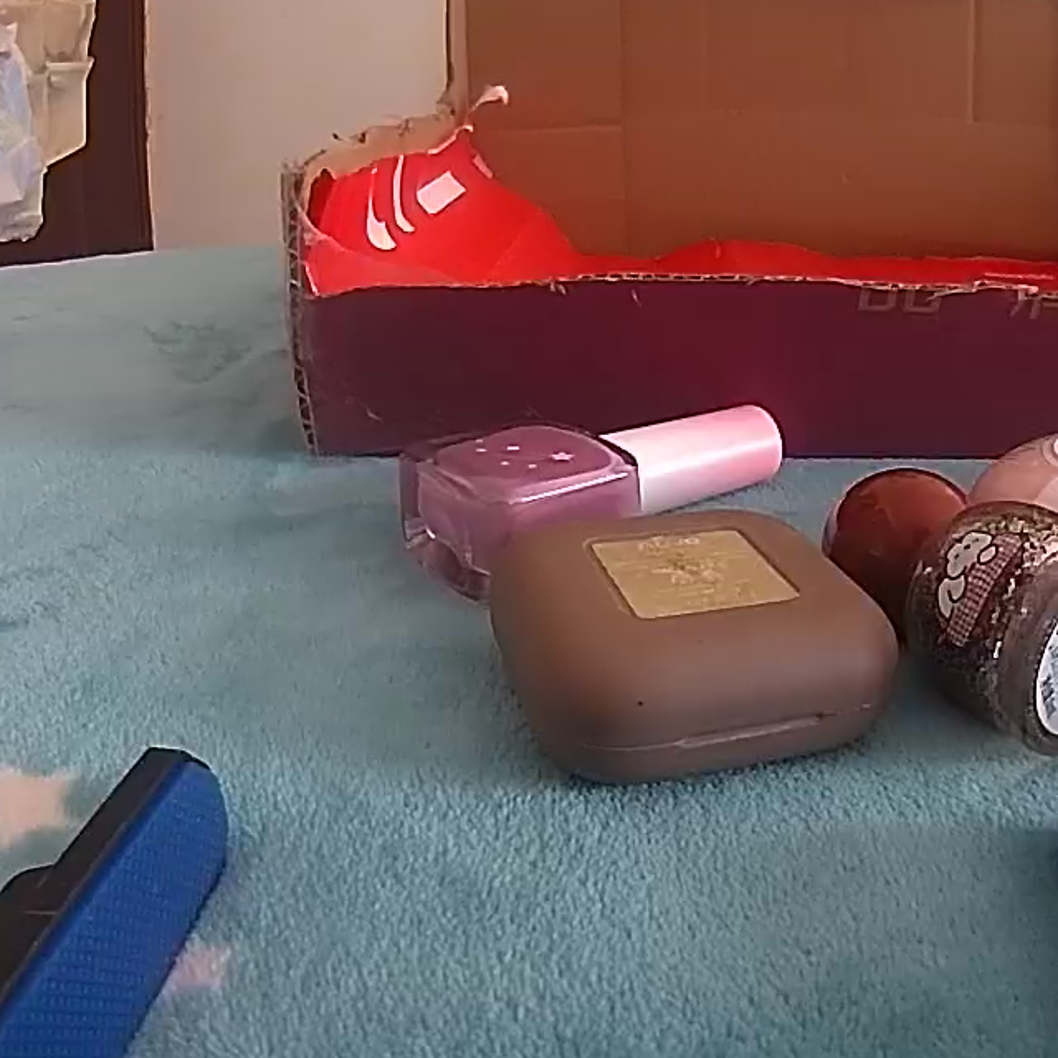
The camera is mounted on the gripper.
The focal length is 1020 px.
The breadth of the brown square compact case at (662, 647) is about 50 millimetres.
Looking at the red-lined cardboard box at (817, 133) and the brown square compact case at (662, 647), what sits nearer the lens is the brown square compact case.
